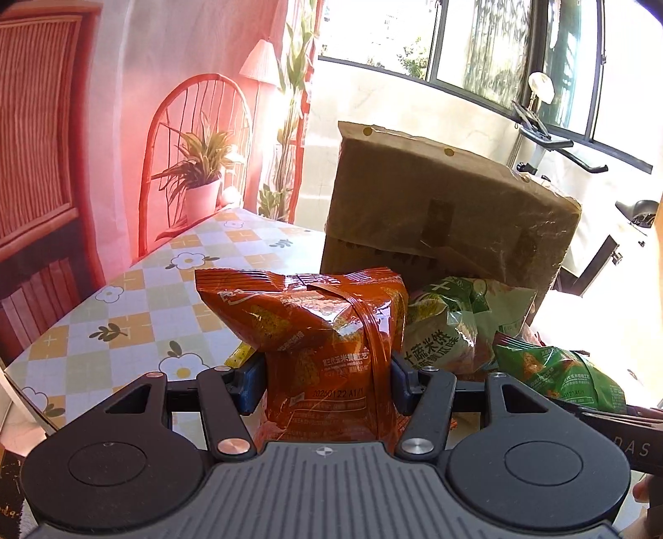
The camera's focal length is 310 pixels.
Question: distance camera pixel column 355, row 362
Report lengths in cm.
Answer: I'd say 11.6 cm.

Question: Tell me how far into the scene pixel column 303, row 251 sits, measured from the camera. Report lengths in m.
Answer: It's about 0.537 m away.

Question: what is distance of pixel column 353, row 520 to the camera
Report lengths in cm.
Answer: Approximately 3.9 cm.

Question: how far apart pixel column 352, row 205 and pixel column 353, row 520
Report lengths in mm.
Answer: Best guess: 321 mm.

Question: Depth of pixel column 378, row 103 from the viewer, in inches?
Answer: Looks like 51.7 in.

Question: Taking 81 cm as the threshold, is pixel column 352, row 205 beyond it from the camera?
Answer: No

